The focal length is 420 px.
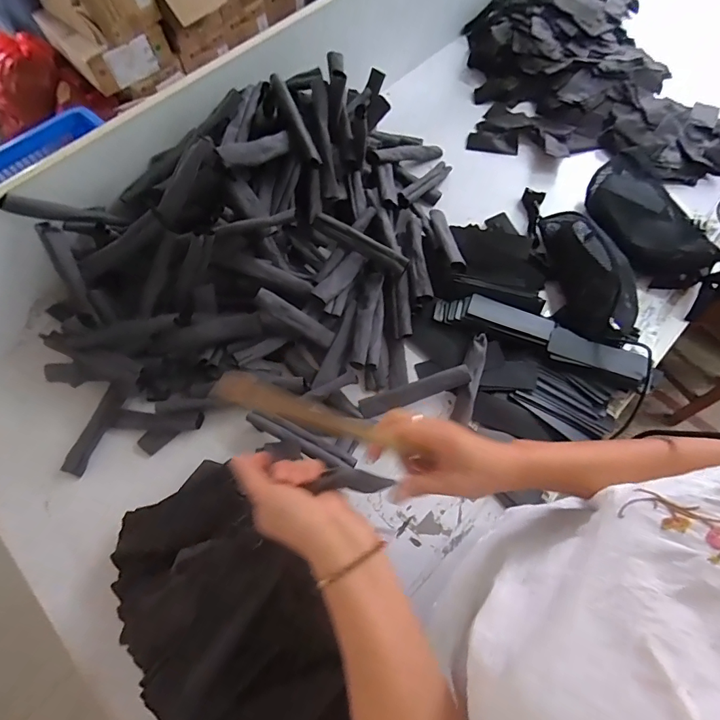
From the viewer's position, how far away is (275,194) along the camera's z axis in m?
0.736

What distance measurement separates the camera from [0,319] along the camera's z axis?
29.67 inches

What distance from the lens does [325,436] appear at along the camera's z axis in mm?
696

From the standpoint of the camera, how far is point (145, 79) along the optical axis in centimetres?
200.6

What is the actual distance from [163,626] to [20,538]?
325 mm

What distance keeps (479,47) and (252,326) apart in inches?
36.15

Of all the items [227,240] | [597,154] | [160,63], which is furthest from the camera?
[160,63]

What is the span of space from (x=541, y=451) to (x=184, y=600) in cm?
44.2

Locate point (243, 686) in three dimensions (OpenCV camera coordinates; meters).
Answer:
(-0.135, 0.380, 0.494)

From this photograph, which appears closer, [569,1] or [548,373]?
[548,373]

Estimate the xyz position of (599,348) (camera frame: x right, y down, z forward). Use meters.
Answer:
(0.410, -0.020, 0.725)

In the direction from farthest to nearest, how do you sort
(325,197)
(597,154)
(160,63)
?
(160,63) → (597,154) → (325,197)

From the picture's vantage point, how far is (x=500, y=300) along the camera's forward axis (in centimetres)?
76.2

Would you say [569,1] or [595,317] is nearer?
[595,317]

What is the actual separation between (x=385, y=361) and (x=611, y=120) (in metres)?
0.795

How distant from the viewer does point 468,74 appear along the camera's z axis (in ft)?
3.666

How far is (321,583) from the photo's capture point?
34.2 centimetres

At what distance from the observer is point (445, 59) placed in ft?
3.573

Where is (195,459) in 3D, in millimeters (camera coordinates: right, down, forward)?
(-277, 167, 712)

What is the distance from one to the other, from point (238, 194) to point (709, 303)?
1131mm

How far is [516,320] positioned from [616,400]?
214 mm

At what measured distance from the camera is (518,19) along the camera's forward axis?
104.8cm

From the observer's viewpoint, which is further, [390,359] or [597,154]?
[597,154]
